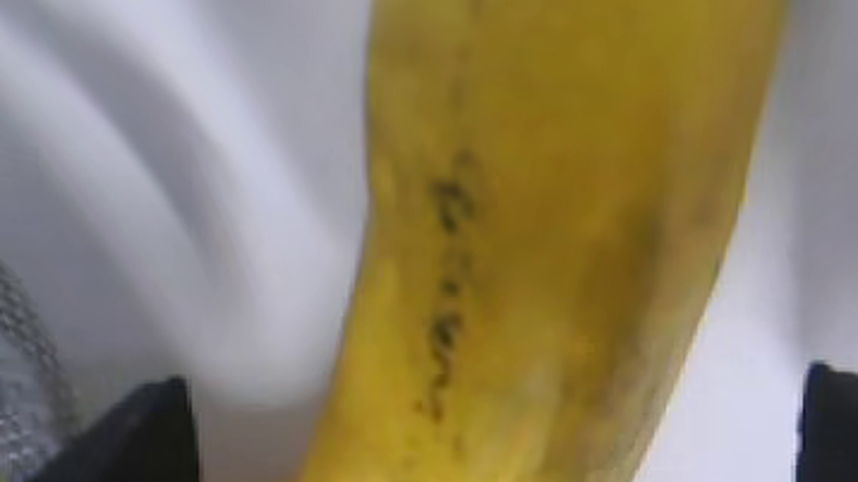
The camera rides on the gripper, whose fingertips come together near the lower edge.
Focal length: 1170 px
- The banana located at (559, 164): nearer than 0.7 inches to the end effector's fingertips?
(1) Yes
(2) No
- 2
